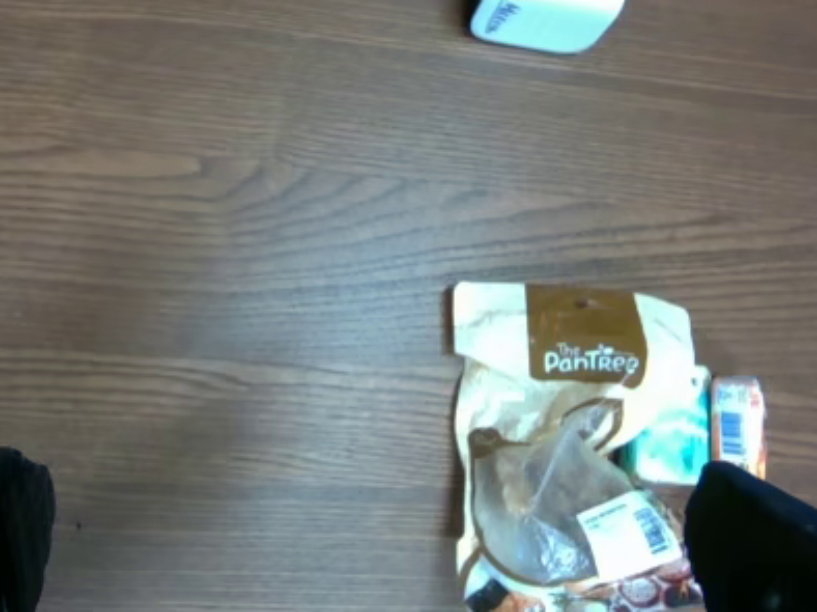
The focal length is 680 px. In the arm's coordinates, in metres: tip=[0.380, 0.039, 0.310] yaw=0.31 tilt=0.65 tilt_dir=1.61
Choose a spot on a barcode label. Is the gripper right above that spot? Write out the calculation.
Barcode label: pixel (645, 517)
Where the gripper would land: (254, 396)
Gap right in the picture ~ 0.216 m
Gap up in the picture ~ -0.065 m
Picture right, in the arm's axes = (cos(yaw), sin(yaw)) = (cos(0.31), sin(0.31)) = (0.952, 0.305)
Picture up, in the arm's axes = (-sin(yaw), cos(yaw)) = (-0.305, 0.952)
Move = gap right * picture right + gap up * picture up = 0.216 * (0.952, 0.305) + (-0.065) * (-0.305, 0.952) = (0.225, 0.004) m
Goal = tip + move = (0.380, 0.039) + (0.225, 0.004) = (0.605, 0.043) m
Distance to move = sqrt(0.225**2 + 0.004**2) = 0.225 m
Lined up (within 0.02 m)? 0.225 >= 0.02, so no
